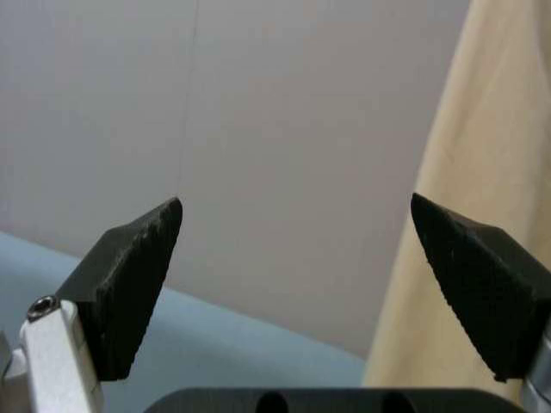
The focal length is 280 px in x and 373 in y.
Find the distance between the surface at 27,294 and the camera. Tell me briefly.
Depth: 740 millimetres.
